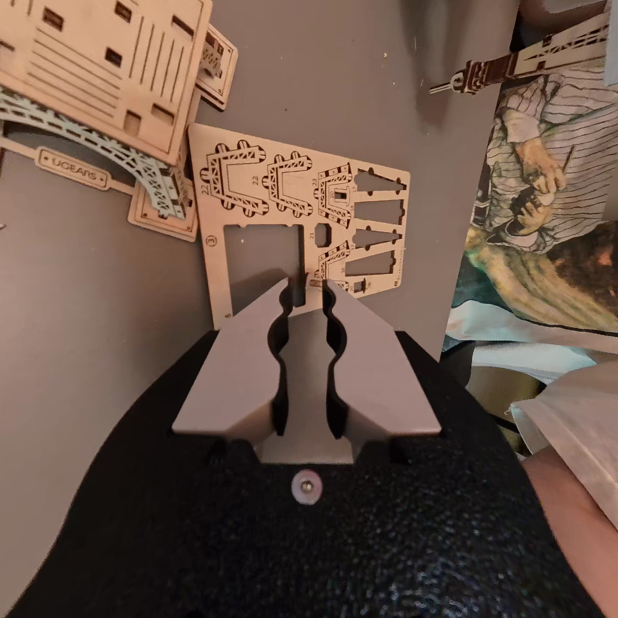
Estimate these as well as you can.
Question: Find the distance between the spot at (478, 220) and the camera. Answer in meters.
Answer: Estimated at 0.326 m.

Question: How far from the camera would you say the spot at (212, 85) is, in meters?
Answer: Depth: 0.107 m.

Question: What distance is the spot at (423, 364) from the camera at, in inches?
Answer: Roughly 3.2 in from the viewpoint.

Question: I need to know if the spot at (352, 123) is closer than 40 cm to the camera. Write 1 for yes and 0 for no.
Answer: 1

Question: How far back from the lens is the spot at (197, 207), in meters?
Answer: Around 0.111 m.

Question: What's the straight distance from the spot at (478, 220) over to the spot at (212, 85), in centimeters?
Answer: That's roughly 33.5 cm.

